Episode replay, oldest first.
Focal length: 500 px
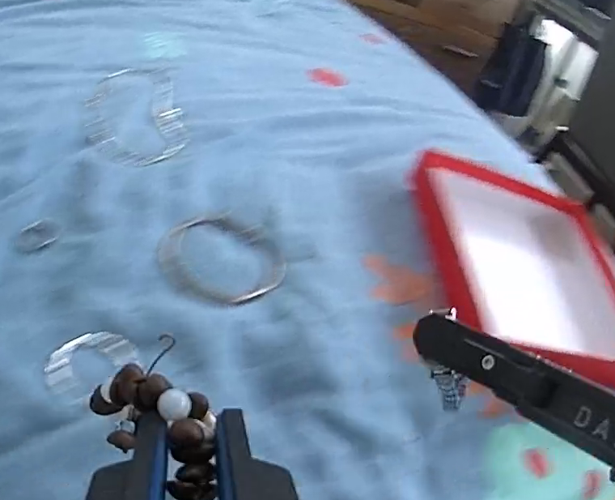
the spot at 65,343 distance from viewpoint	23.1 cm
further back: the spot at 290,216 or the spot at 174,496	the spot at 290,216
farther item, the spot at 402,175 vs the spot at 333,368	the spot at 402,175
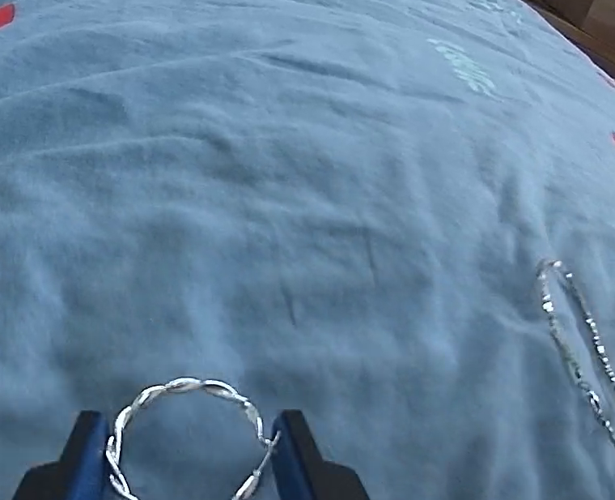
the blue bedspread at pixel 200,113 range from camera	20.7 cm
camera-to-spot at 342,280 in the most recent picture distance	16.8 cm
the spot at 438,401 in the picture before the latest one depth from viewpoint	29.1 cm
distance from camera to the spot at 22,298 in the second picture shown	12.8 cm
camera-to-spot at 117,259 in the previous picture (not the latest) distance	27.9 cm
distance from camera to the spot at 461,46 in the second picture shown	41.6 cm
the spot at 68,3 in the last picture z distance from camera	26.1 cm
